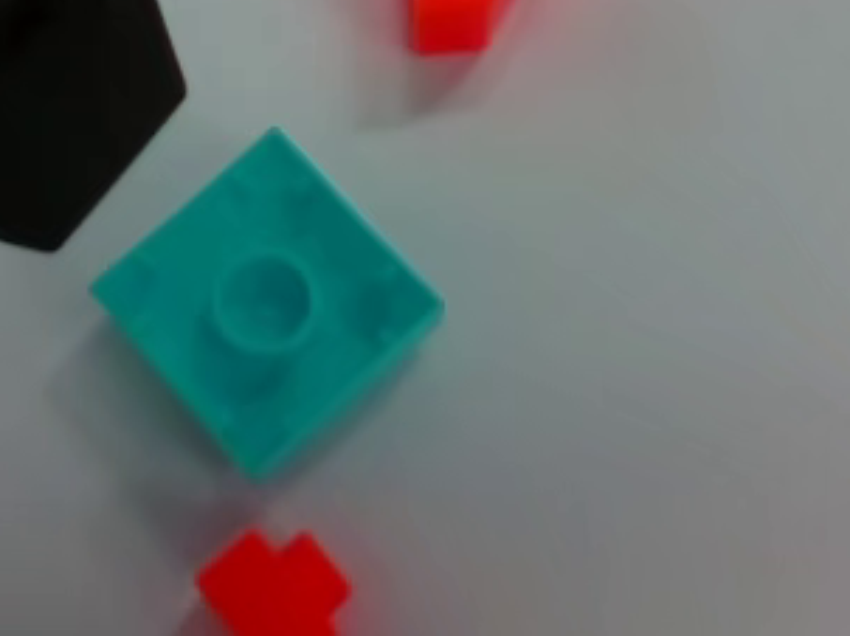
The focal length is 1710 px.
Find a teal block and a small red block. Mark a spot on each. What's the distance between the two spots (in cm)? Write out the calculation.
Teal block: at (268, 302), depth: about 21.1 cm
Small red block: at (274, 598), depth: about 19.5 cm
Difference in the image plane: about 3.2 cm
Depth difference = 21.1 - 19.5 = 1.6 cm
Distance = sqrt(difference in the image plane^2 + depth difference^2) = sqrt(3.2^2 + 1.6^2) = 3.6 cm
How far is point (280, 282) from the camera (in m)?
0.21
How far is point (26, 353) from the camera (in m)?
0.22
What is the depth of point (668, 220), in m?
0.22
